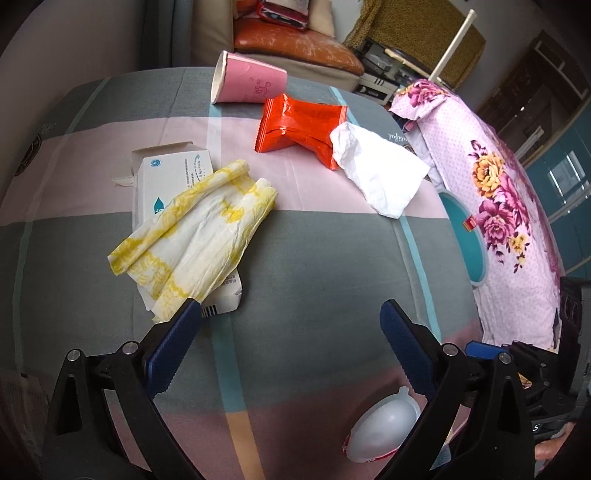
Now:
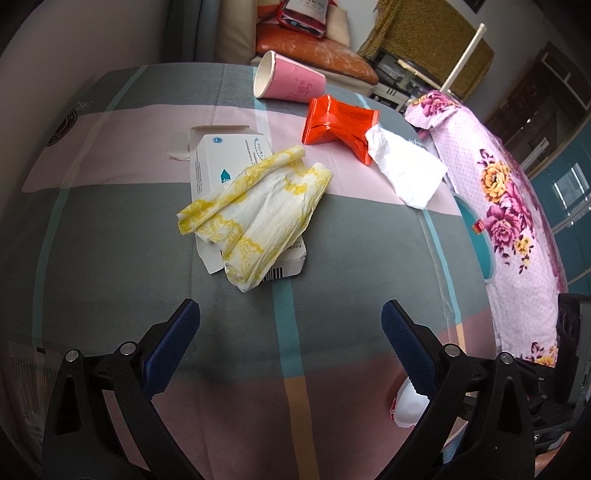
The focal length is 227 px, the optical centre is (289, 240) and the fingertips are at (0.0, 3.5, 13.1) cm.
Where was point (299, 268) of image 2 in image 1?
[235, 304]
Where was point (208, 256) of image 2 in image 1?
[143, 293]
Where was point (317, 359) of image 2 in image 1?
[261, 395]
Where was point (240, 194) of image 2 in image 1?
[169, 228]
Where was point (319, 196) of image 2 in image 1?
[258, 222]
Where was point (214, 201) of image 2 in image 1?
[143, 238]
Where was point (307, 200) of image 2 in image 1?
[241, 230]
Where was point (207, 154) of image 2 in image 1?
[144, 181]
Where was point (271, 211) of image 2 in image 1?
[201, 244]
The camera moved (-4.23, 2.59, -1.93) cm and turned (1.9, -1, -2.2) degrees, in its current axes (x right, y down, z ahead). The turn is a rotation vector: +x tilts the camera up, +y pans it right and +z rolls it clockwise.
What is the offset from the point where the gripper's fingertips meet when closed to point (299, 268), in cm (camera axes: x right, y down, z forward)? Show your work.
Match in image 1: (235, 304)
Lens distortion: small
Corrected for the turn = (235, 304) rotated by (-1.9, 1, 2.2) degrees = (236, 310)
Parallax in x = 236 - 299 = -63 px
Pixels from centre = 236 - 289 = -53 px
Depth = (focal length * move right - pixels from centre * move ahead) / parallax = (227 * (-4.23) - (-53) * (-1.93)) / (-63) = (-960.21 - 102.29) / (-63) = -1062.5 / (-63) = 16.9 cm
Right of the camera = (x - centre x) * depth / focal length = (299 - 289) * 16.9 / 227 = 0.7 cm
Down from the camera = (y - centre y) * depth / focal length = (268 - 240) * 16.9 / 227 = 2.1 cm
From the fingertips = (right, down, depth) - fingertips = (0.7, 2.1, 16.9) - (0.0, 3.5, 13.1) = (0.7, -1.4, 3.8) cm
Between the fingers? no
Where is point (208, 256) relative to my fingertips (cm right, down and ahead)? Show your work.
Match in image 1: (143, 293)
Lens distortion: too large to triangulate
Depth by eye ≈ 15.2 cm
Right of the camera ≈ -5.7 cm
Down from the camera ≈ 1.1 cm
From the fingertips = (right, down, depth) - fingertips = (-5.7, 1.1, 15.2) - (0.0, 3.5, 13.1) = (-5.7, -2.4, 2.1) cm
Between the fingers? no
